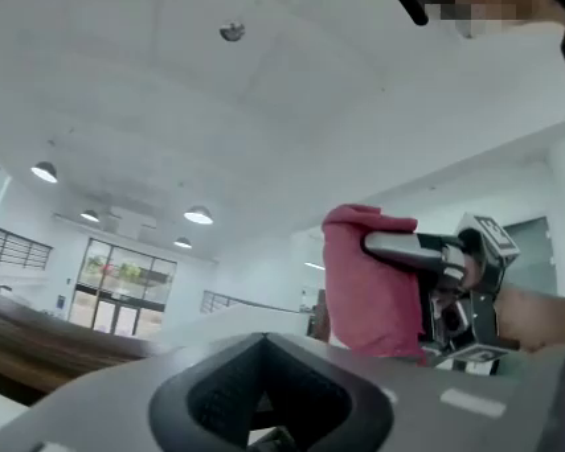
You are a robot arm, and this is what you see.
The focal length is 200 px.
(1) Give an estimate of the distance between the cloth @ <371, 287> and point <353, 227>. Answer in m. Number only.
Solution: 0.06
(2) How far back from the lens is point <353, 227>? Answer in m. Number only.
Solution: 0.21
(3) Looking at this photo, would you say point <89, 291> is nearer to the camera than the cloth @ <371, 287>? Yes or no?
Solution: no
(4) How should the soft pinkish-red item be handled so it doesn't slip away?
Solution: Pinch a thick fold of it firmly and move it slowly so it doesn't slide out of the grip.
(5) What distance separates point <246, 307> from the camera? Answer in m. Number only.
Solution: 1.51
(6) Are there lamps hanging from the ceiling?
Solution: Yes, there are several.
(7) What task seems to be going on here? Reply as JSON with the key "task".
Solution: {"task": "handling a cloth with a hand-held gripper"}
